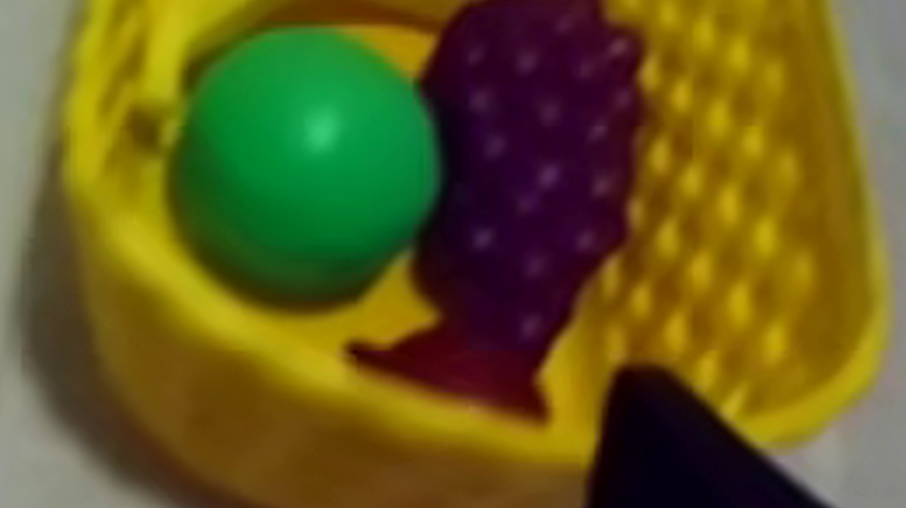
Grasp planning: width of the round green pear? Reply in plain English.
The estimated width of the round green pear is 2.4 inches.

Given the round green pear and the yellow basket, return the one farther from the camera. Reply in plain English.
When the round green pear and the yellow basket are compared by camera distance, the farther is the yellow basket.

Estimate the true distance between the round green pear @ (x=309, y=162) and the yellow basket @ (x=774, y=50). Reply in plain English.
The estimated distance from the yellow basket to the round green pear is 5.3 inches.

